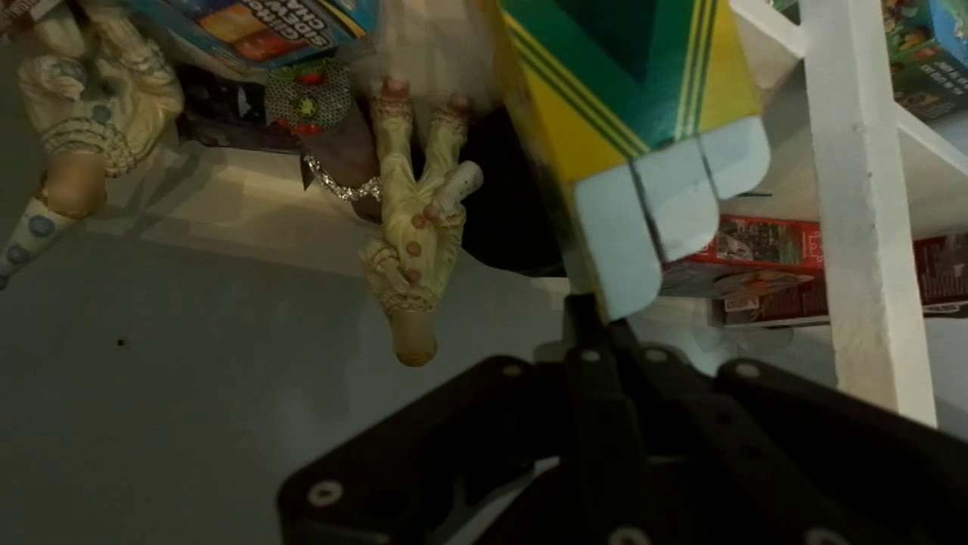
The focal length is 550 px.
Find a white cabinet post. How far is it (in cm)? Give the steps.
Position in the image: (862, 188)
Opposite edges: (821, 219), (908, 207)
Apparent span = sqrt((908 - 821)**2 + (219 - 207)**2) = 88 px
True span ~ 4.8 cm
Depth = focal length * true span / apparent span = 550 * 4.8 / 88 = 30.0 cm
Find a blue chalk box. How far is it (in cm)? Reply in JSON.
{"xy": [265, 31], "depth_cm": 27.4}
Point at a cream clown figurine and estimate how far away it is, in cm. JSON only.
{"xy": [419, 219], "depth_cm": 37.0}
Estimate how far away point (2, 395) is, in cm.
40.5
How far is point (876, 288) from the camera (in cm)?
27.7
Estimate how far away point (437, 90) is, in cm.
37.5
